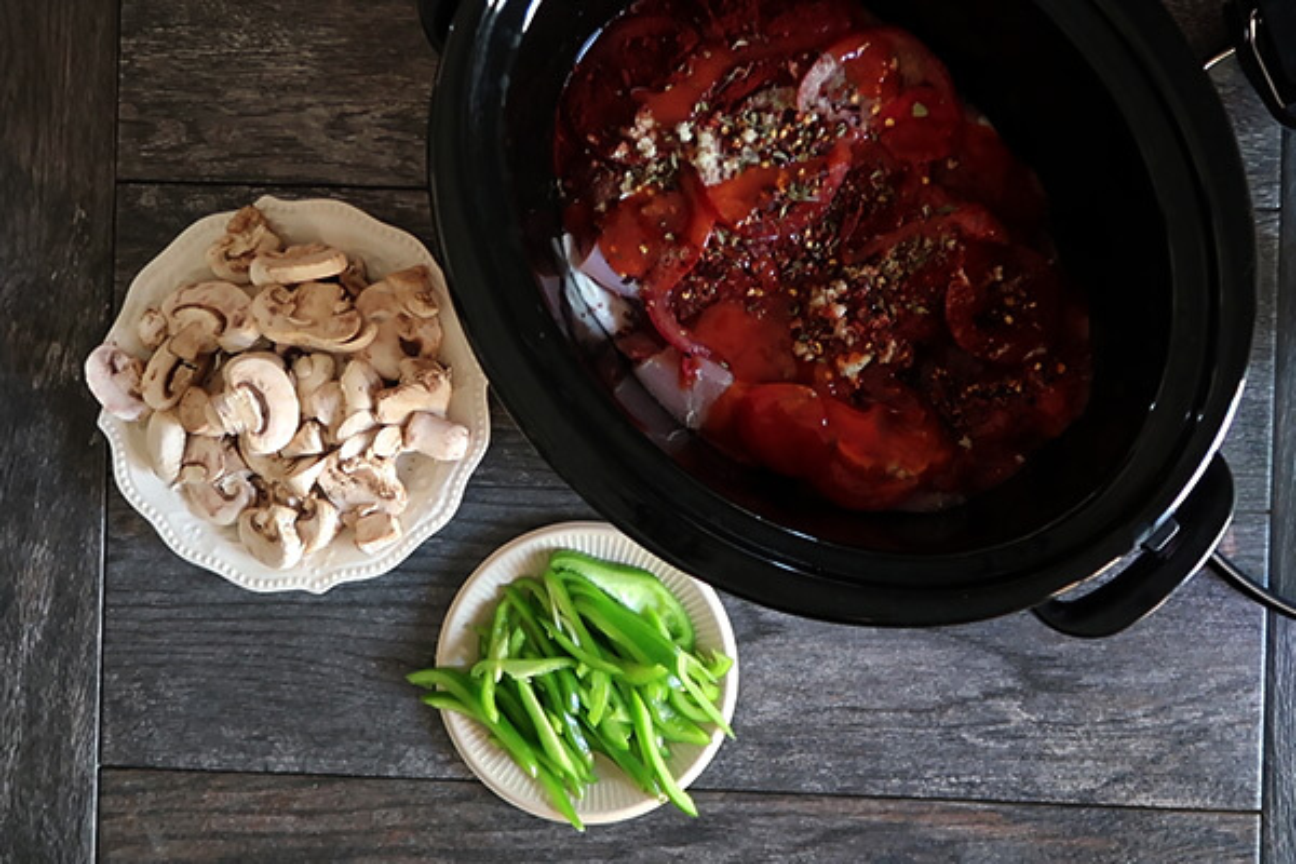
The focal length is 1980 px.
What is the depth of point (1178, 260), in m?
0.827
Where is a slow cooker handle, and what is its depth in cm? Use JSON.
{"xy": [1152, 564], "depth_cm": 92.7}
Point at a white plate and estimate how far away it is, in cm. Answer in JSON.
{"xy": [415, 469], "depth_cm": 102.1}
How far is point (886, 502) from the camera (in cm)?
88.1
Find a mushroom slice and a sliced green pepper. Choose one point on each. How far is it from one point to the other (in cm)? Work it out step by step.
Mushroom slice: at (312, 318), depth ≈ 99.3 cm
Sliced green pepper: at (631, 590), depth ≈ 103.8 cm
Gap in the image plane ≈ 21.3 cm
Depth gap = 103.8 − 99.3 = 4.5 cm
Distance = √(gap in the image plane² + depth gap²) = √(21.3² + 4.5²) = 21.8 cm
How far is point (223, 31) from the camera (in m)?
1.037
